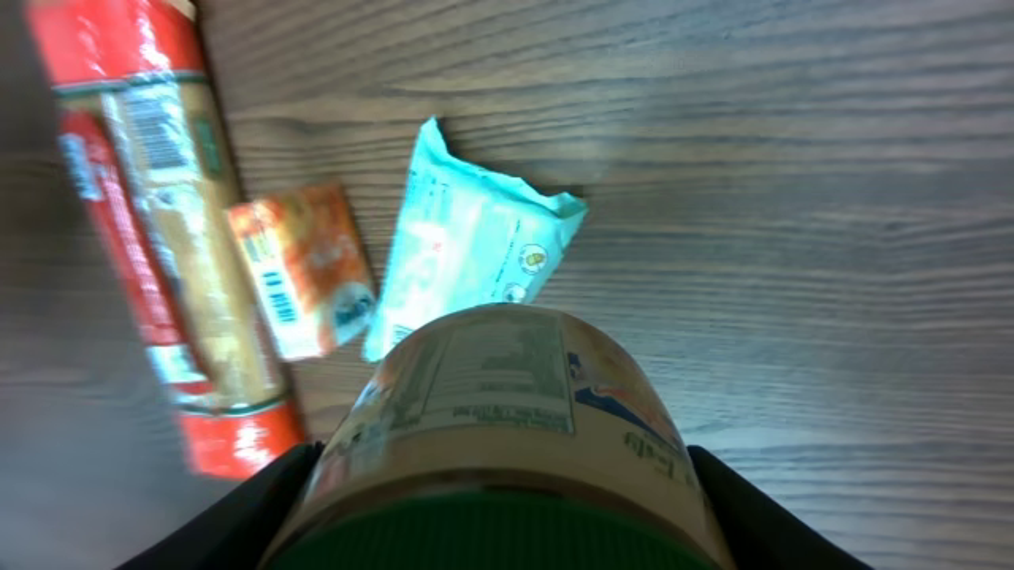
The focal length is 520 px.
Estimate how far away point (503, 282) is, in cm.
21.7
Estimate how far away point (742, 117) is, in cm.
18.9
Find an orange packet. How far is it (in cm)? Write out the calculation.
Pixel: (293, 228)
Opposite edges: (282, 195), (333, 349)
Size in pixels = √((333 - 282)² + (349 - 195)²) = 162 px
Physical size ≈ 7.2 cm
Distance = focal length × physical size / size in pixels = 520 × 7.2 / 162 = 23.1 cm
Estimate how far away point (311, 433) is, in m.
0.326
